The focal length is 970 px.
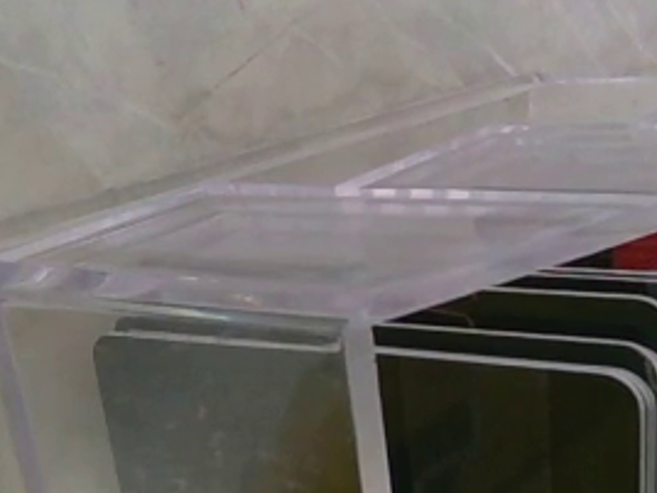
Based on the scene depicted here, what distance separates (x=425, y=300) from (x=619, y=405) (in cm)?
1.8

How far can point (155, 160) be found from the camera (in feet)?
0.357

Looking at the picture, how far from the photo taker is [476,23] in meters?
0.139

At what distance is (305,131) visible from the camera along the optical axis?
0.122 m

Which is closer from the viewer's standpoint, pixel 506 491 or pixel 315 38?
pixel 506 491

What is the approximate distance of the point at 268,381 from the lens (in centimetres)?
8.7

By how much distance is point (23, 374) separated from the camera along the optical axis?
0.099 meters

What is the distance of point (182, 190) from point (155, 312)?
2.1 centimetres

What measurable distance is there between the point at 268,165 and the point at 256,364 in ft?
0.118

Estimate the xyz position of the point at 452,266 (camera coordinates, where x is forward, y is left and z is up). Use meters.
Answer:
(0.083, -0.010, -0.002)

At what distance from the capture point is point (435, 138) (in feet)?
0.431

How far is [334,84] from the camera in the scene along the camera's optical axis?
124 mm

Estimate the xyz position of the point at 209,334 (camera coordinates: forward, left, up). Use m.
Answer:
(0.090, 0.011, -0.008)

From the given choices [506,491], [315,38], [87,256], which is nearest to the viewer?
[506,491]

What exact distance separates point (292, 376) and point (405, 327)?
1.1 centimetres

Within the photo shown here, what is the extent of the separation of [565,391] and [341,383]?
1.8cm

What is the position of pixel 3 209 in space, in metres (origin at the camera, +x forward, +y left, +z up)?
(0.098, 0.033, 0.004)

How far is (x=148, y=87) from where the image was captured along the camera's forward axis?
10.7cm

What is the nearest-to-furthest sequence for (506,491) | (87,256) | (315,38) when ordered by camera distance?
(506,491), (87,256), (315,38)

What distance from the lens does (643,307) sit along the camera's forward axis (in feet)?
0.251

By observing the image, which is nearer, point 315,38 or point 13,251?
point 13,251

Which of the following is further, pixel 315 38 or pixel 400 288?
pixel 315 38
